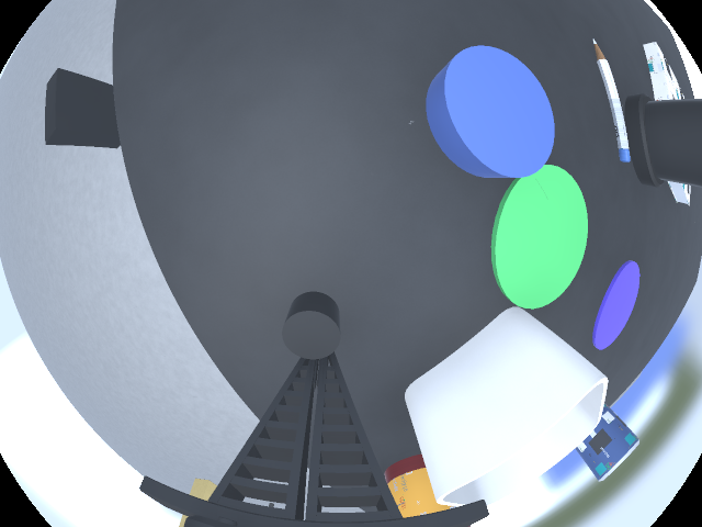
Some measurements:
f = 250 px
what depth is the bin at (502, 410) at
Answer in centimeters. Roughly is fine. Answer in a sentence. The z-distance from the camera to the bin at (502, 410) is 8 cm.
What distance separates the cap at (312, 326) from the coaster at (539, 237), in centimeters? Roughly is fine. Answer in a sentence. As the crow flies, the cap at (312, 326) to the coaster at (539, 237) is 13 cm.
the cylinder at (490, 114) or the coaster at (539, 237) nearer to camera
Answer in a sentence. Checking the cylinder at (490, 114) against the coaster at (539, 237), the one with less depth is the cylinder.
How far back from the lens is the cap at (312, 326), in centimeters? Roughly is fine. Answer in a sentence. The cap at (312, 326) has a depth from the camera of 10 cm.
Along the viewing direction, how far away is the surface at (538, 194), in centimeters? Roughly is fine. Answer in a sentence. The surface at (538, 194) has a depth from the camera of 10 cm.
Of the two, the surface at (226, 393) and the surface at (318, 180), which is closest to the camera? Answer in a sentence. In the depth comparison of the surface at (226, 393) and the surface at (318, 180), the closer one is the surface at (318, 180).
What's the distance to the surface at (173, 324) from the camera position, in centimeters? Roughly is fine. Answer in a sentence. The distance between the lens and the surface at (173, 324) is 109 cm.
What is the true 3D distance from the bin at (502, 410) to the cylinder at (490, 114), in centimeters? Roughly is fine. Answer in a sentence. Measured in 3D, the distance from the bin at (502, 410) to the cylinder at (490, 114) is 12 cm.
